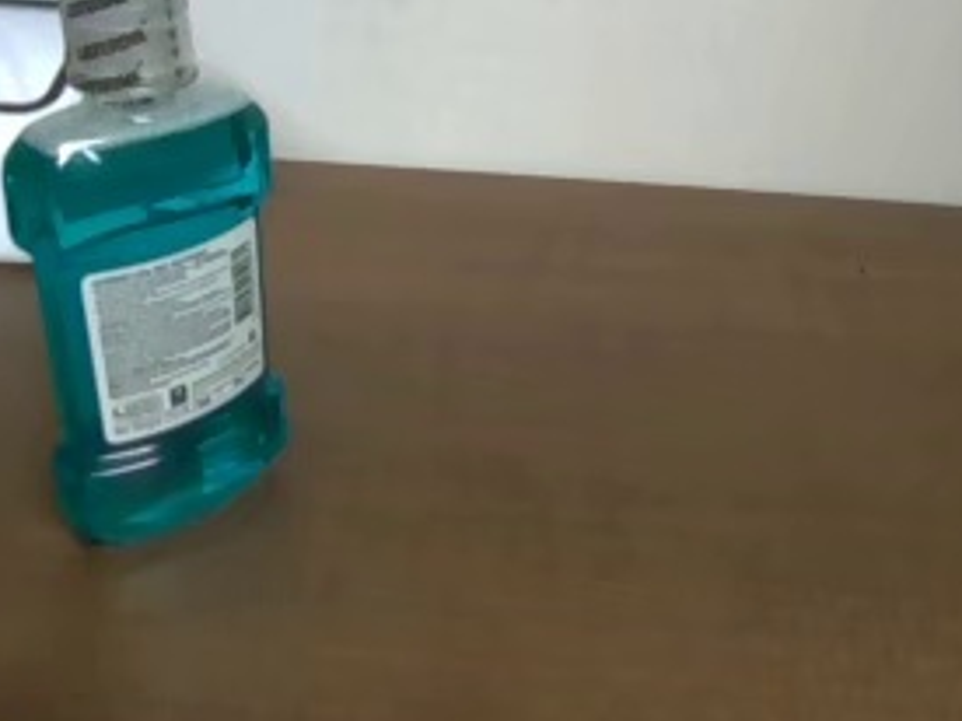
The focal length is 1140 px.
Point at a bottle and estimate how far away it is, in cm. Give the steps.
Location: (138, 173)
Endpoints: (26, 248), (260, 233)
Size in the image = √((260 - 26)² + (248 - 233)²) = 234 px
Physical size ≈ 6.6 cm
Distance = focal length × physical size / size in the image = 1140 × 6.6 / 234 = 32.2 cm
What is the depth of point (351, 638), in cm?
32.7
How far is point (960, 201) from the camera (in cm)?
64.2
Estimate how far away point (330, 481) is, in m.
0.39
